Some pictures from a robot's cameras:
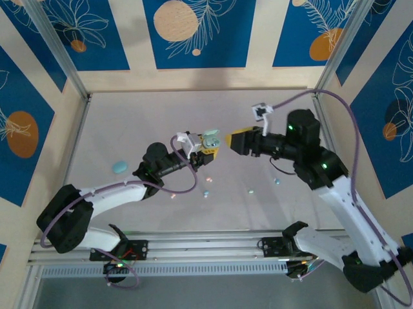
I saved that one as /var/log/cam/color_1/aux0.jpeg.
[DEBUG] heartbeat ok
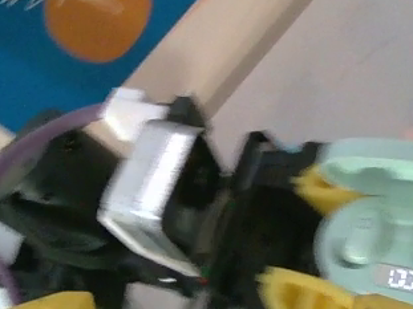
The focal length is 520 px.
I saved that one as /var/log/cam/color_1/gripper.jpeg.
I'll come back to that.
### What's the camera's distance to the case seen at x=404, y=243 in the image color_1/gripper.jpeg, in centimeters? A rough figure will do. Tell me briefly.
It's 19 centimetres away.

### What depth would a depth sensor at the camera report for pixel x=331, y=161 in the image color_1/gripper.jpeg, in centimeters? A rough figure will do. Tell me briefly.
The camera is 19 centimetres from pixel x=331, y=161 in the image color_1/gripper.jpeg.

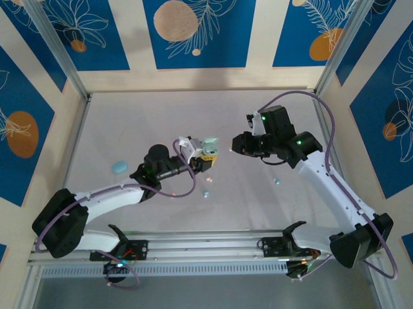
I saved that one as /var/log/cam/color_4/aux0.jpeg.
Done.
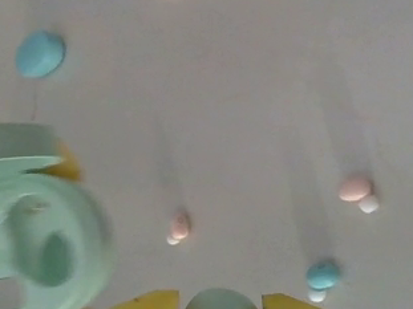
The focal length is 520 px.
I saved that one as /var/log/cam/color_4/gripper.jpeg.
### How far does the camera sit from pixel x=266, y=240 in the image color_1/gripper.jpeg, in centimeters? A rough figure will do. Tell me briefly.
It's 22 centimetres away.

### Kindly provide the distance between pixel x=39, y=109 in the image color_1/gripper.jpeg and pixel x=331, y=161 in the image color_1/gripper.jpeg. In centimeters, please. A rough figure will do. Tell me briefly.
Approximately 64 centimetres.

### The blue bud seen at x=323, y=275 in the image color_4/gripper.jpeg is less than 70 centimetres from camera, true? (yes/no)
yes

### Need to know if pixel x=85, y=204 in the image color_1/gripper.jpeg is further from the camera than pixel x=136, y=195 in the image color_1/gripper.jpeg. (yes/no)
yes

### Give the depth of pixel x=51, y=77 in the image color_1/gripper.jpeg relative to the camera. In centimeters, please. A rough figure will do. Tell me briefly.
The camera is 75 centimetres from pixel x=51, y=77 in the image color_1/gripper.jpeg.

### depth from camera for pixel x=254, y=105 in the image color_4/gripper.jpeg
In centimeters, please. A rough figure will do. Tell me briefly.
39 centimetres, roughly.

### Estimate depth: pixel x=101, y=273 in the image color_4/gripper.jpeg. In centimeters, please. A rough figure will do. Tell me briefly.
Close to 13 centimetres.

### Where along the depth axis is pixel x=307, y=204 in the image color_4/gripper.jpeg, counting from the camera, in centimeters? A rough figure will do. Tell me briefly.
It's roughly 36 centimetres from the lens.

